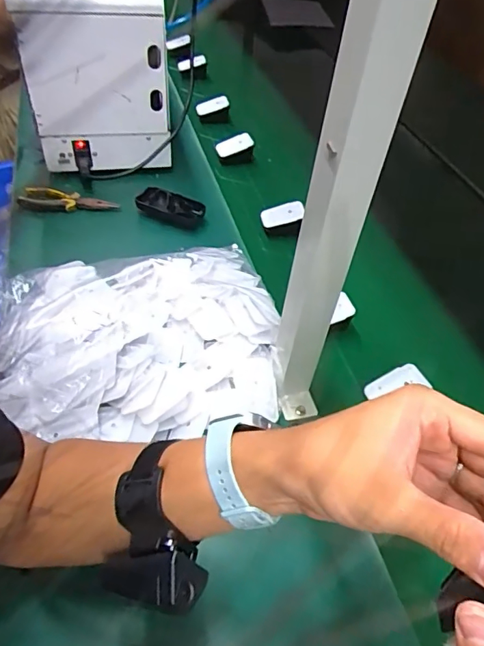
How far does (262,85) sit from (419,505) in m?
1.311

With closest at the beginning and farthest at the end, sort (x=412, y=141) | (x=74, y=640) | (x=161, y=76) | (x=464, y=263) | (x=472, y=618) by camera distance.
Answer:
(x=472, y=618)
(x=74, y=640)
(x=161, y=76)
(x=464, y=263)
(x=412, y=141)

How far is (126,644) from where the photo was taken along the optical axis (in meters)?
0.401

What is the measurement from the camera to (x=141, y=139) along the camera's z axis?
819 mm

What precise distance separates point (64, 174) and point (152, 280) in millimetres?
351

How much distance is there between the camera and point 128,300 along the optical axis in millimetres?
618

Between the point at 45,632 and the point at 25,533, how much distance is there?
11.4cm

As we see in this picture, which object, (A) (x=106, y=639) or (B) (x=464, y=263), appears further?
(B) (x=464, y=263)

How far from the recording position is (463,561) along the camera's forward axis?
19.9 centimetres

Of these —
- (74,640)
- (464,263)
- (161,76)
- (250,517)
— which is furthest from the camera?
(464,263)

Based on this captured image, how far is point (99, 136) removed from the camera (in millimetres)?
812

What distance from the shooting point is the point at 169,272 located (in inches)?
25.37

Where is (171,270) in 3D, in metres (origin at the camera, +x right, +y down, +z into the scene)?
(-0.095, -0.070, 0.645)

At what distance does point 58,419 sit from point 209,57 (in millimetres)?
1179

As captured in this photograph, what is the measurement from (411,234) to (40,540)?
33.61 inches

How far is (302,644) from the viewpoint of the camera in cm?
40.1

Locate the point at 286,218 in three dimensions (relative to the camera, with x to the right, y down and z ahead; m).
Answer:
(0.072, -0.167, 0.775)

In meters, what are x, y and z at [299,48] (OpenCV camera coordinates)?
(0.215, -1.019, 1.795)

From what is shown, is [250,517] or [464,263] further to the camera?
[464,263]

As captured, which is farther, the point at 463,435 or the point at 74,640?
the point at 74,640

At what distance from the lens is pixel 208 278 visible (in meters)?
0.650

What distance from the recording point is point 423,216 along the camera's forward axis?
0.970 m
